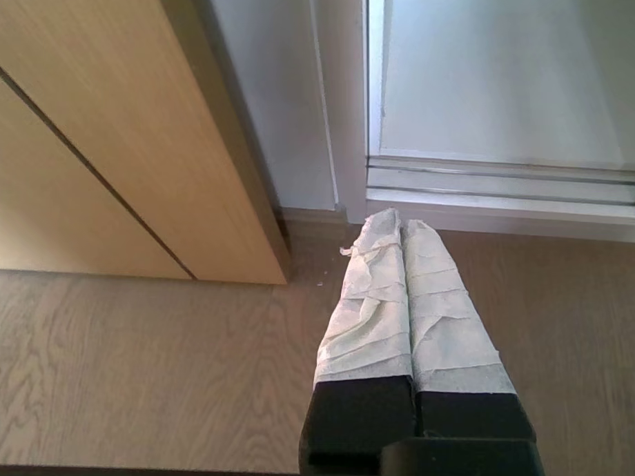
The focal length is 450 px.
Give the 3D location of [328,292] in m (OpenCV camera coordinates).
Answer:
(0.022, 0.092, 0.747)

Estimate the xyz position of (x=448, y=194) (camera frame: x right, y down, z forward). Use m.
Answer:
(0.223, -0.072, 0.740)

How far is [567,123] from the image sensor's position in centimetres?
77.5

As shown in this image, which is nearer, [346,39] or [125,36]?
[125,36]

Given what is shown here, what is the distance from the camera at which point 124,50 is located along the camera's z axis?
32.3cm

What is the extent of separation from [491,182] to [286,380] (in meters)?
0.465

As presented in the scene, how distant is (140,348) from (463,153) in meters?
0.624

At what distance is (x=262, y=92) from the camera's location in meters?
0.508

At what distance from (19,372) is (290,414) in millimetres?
431

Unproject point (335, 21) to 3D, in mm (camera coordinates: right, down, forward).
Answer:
(19, -208, 436)

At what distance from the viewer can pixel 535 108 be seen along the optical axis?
79.6 centimetres

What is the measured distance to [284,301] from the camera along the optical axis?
743 mm

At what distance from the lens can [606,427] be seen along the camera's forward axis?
61.4cm

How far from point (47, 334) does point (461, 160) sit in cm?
74.0

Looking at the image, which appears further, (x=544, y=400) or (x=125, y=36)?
(x=544, y=400)

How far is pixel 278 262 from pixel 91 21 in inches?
15.82

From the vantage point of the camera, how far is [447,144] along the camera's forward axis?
78.1 cm

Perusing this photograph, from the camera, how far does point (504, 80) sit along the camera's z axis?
2.732 feet

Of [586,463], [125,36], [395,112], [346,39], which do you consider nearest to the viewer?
[125,36]

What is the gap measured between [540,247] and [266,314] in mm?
484

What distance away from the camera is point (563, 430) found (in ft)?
2.029

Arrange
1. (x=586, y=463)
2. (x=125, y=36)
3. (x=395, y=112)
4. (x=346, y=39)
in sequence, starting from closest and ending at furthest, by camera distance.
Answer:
1. (x=125, y=36)
2. (x=346, y=39)
3. (x=586, y=463)
4. (x=395, y=112)

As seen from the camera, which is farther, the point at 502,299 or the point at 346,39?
the point at 502,299
